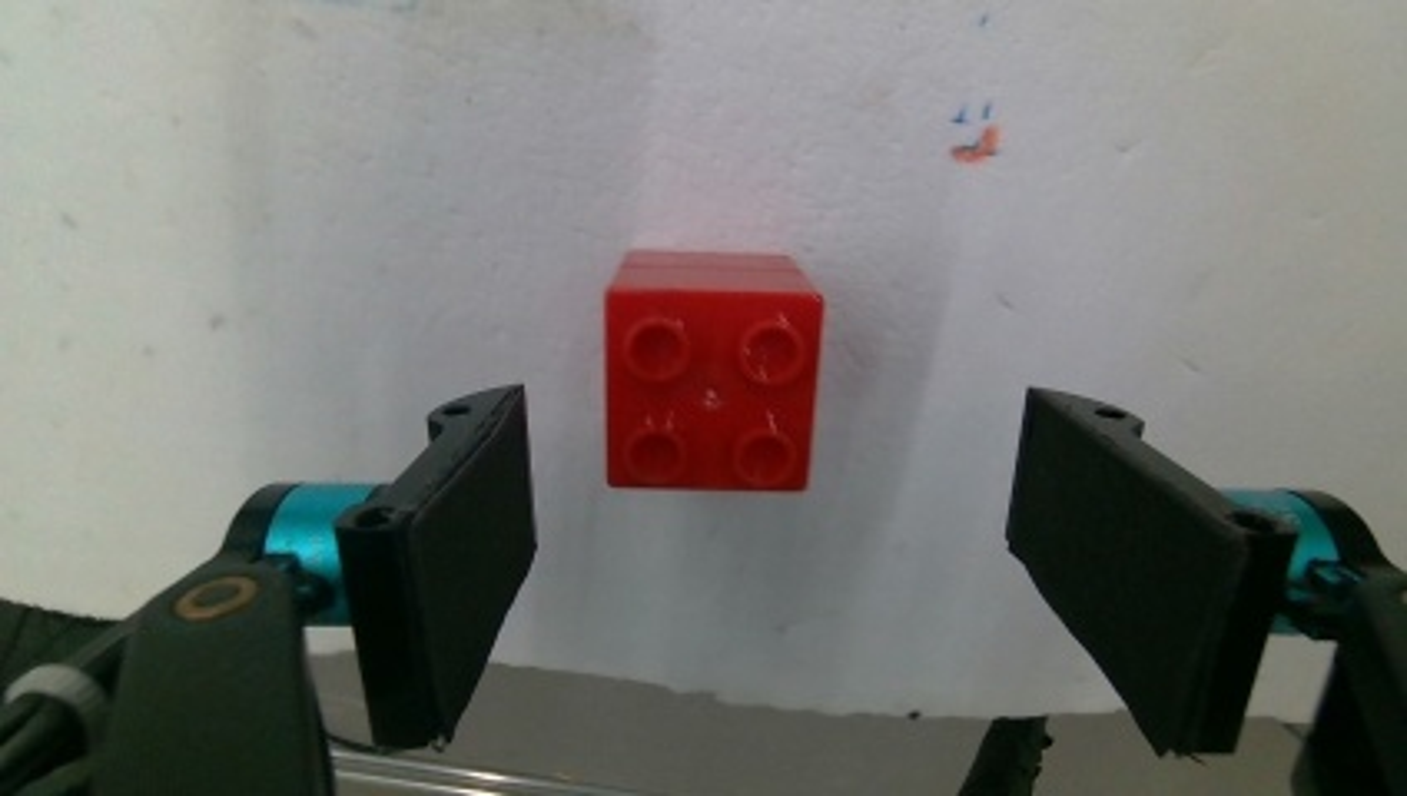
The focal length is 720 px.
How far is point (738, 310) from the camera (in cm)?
10.4
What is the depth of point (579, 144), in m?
0.137
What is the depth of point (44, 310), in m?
0.146
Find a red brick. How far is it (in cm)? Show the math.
Location: (715, 369)
Endpoints: (605, 371), (817, 371)
Apparent size = 817 − 605 = 212 px
True size ≈ 3.1 cm
Distance from the camera = focal length × true size / apparent size = 720 × 3.1 / 212 = 10.5 cm
